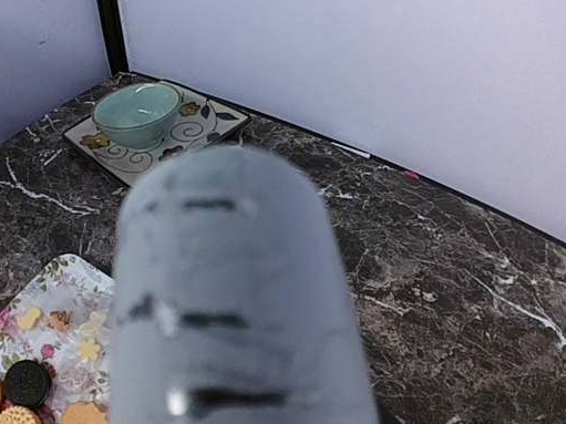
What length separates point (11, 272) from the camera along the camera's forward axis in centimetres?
34.2

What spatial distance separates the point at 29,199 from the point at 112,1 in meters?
0.43

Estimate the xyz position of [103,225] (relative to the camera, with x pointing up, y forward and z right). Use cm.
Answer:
(-1.6, 39.9, -20.4)

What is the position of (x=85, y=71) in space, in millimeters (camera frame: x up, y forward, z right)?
(280, 649, -390)

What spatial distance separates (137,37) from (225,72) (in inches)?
8.63

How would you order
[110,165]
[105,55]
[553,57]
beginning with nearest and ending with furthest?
[553,57]
[110,165]
[105,55]

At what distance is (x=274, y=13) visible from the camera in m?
0.48

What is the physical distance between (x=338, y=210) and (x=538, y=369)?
11.19 inches

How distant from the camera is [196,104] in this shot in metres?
0.56

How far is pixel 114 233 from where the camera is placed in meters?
0.39

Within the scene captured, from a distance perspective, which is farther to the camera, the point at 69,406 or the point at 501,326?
the point at 501,326

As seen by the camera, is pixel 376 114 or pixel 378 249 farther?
pixel 376 114

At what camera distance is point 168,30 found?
0.59 m

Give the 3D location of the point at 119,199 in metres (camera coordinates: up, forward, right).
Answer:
(0.014, 0.429, -0.197)

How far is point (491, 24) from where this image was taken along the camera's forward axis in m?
0.34

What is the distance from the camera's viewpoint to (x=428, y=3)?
1.207 ft

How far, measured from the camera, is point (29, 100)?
561 mm

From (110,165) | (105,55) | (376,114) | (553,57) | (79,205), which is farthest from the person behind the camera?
(105,55)

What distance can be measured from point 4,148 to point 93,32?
296mm

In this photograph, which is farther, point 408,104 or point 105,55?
point 105,55

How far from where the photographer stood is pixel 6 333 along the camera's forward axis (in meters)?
0.29

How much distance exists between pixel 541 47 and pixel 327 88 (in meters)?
0.29

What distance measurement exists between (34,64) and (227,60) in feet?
1.17
